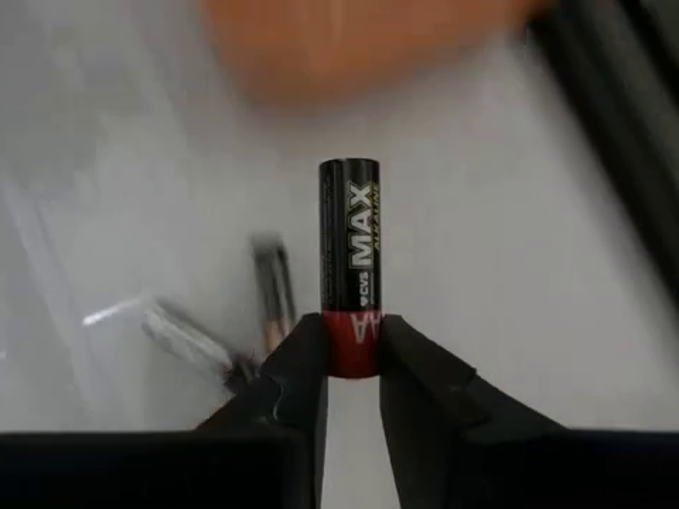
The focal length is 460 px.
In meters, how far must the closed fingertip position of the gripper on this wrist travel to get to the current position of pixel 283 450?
0.075

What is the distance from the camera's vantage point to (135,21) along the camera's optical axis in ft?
0.642

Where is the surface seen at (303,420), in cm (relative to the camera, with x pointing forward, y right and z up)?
(6.0, -0.5, -2.2)

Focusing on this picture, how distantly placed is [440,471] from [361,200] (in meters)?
0.056

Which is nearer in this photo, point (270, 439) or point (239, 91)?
point (270, 439)

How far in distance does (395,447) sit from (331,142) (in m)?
0.145

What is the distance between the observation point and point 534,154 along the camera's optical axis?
0.215 metres

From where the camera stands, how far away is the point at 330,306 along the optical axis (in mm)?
100

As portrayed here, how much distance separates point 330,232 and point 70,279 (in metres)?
0.129

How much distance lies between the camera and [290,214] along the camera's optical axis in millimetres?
193

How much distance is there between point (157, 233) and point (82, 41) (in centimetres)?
9.2

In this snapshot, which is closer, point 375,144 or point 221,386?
point 221,386

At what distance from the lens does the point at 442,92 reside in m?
0.213

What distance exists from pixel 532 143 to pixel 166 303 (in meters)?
0.176

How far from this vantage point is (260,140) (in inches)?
7.74

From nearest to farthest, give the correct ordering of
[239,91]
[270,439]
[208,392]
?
[270,439]
[208,392]
[239,91]

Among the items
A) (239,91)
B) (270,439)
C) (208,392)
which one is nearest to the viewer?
(270,439)

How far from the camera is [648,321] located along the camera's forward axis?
0.211 metres

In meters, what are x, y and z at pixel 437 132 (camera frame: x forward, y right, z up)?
(0.210, 0.044, 0.055)

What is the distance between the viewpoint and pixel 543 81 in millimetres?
222

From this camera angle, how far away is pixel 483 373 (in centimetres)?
19.6

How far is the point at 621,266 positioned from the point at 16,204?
0.261 metres

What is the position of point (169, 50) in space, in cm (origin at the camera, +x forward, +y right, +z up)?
(19.6, -7.5, 9.0)

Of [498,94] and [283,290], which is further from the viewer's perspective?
[498,94]

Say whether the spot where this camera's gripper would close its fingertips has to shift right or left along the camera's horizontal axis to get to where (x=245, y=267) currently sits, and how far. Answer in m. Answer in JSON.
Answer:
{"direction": "left", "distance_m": 0.041}

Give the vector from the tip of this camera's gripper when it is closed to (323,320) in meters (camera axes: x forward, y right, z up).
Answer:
(-0.009, -0.006, 0.005)

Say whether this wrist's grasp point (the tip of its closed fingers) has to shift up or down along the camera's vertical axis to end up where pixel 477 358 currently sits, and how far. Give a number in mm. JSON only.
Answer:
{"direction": "down", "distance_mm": 25}
